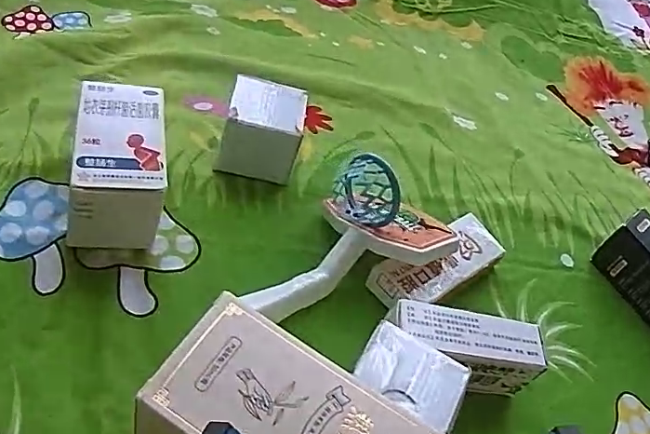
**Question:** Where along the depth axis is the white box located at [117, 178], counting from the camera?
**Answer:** The white box located at [117, 178] sits about 206 mm away.

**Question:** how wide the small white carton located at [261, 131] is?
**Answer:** roughly 38 mm

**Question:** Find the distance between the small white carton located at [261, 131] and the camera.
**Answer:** The depth is 268 mm.

